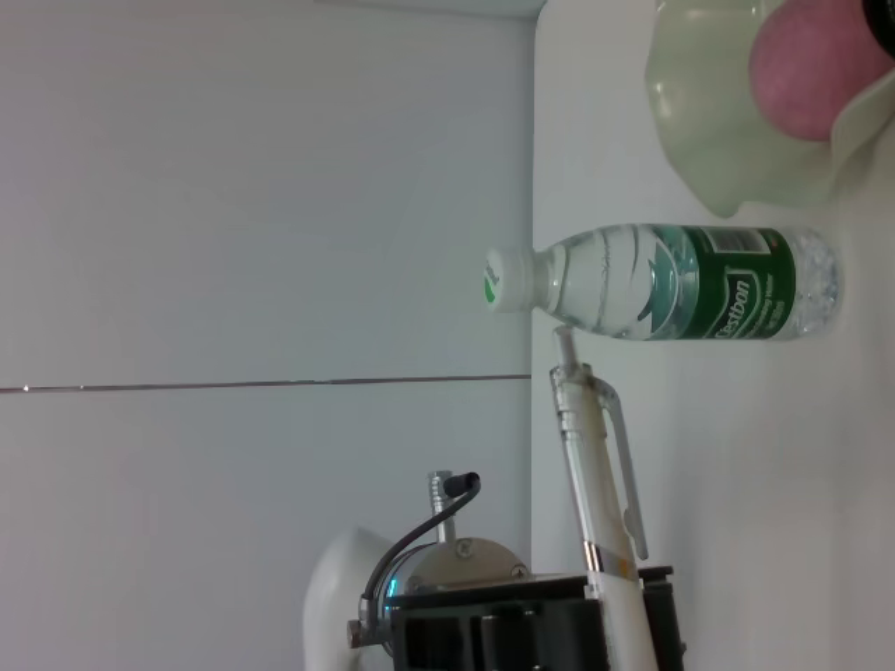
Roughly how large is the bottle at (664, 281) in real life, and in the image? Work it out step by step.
Actual size ≈ 18.0 cm
Edges: (484, 281), (841, 281)
Size in pixels = 841 − 484 = 357 px
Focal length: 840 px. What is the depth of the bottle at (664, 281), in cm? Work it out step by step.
Depth = focal length × actual size ÷ size in pixels = 840 × 18.0 ÷ 357 = 42.4 cm
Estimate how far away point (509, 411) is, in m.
0.901
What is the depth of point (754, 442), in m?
0.504
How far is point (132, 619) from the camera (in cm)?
80.8
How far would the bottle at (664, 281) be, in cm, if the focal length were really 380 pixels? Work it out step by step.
Depth = focal length × actual size ÷ size in pixels = 380 × 18.0 ÷ 357 = 19.2 cm
